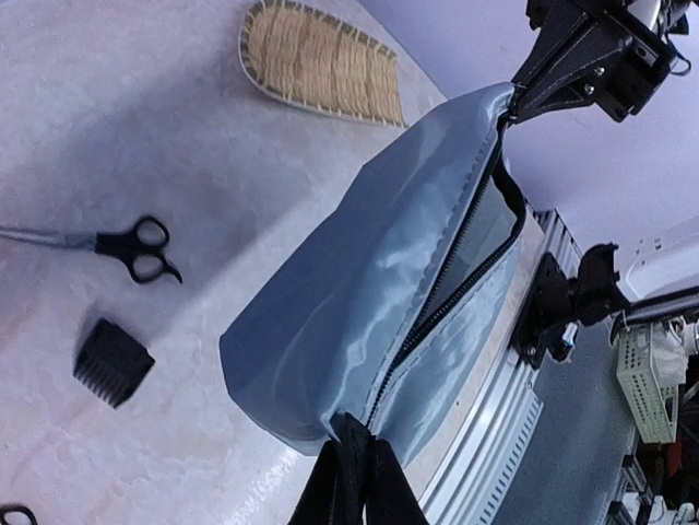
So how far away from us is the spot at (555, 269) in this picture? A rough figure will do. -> Roughly 0.57 m from the viewpoint.
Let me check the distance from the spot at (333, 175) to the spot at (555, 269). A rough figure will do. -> It comes to 0.41 m.
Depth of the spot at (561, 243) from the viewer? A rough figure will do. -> Approximately 0.64 m.
